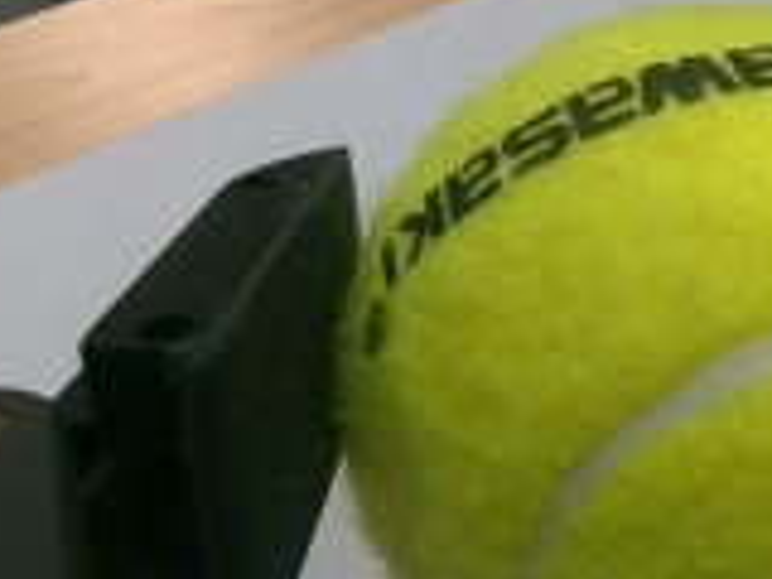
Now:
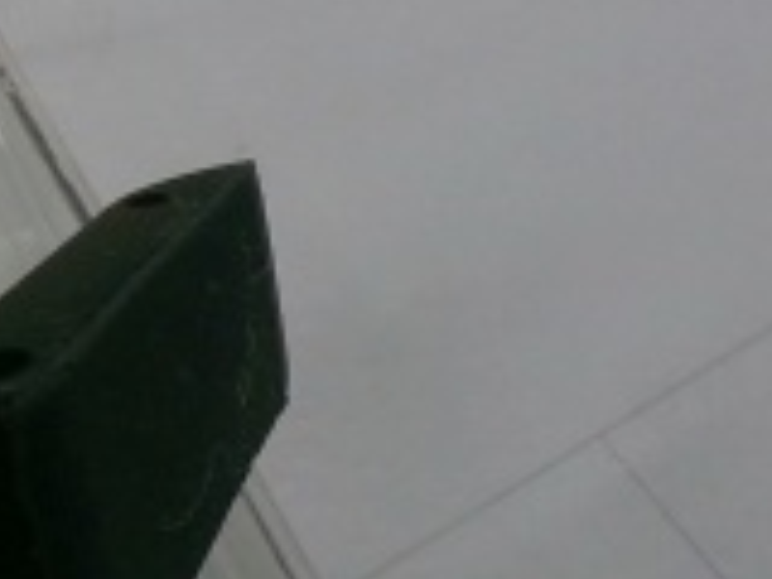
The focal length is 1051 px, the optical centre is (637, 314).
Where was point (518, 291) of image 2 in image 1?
out of view
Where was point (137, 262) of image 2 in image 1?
on the gripper
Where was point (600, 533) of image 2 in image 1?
out of view
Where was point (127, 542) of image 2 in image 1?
on the gripper
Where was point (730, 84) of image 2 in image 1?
out of view
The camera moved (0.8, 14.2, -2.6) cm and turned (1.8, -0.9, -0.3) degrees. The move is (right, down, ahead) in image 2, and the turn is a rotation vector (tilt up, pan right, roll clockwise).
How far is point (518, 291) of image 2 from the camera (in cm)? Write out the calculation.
In image 1: out of view, so can't triangulate
Depth by eye ≈ 22.6 cm
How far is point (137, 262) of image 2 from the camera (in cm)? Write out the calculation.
In image 1: it moves with the camera, so can't triangulate
Depth by eye ≈ 8.0 cm
